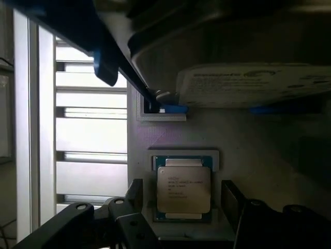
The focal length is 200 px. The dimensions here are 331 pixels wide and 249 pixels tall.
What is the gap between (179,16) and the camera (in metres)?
0.031

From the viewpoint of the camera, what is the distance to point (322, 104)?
0.424 ft

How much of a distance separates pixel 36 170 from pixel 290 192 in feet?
0.742

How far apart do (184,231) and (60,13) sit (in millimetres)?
182

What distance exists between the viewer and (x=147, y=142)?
0.560ft

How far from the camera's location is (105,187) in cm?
18.1

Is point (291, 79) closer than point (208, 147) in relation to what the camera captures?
Yes

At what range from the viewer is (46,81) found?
0.588ft

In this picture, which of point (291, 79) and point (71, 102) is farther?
point (71, 102)

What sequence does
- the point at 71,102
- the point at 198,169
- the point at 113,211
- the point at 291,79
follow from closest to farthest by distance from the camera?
the point at 291,79
the point at 113,211
the point at 198,169
the point at 71,102

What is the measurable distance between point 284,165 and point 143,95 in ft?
0.443

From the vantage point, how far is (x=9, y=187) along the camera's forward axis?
1.029 m

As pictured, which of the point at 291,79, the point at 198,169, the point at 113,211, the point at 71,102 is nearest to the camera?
the point at 291,79

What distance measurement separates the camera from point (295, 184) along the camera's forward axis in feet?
0.551

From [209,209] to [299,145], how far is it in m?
0.091

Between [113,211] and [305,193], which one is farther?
[305,193]

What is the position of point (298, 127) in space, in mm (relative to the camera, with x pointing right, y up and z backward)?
(109, -1, -166)

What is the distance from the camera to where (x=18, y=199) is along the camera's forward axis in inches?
7.21

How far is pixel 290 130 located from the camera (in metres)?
0.166

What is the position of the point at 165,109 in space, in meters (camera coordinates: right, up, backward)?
(0.001, 0.014, -0.162)

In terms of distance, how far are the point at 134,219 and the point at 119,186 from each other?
101mm

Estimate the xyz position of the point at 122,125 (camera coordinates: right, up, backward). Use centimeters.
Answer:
(-3.7, 0.1, -17.8)

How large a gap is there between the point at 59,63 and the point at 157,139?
0.361 feet
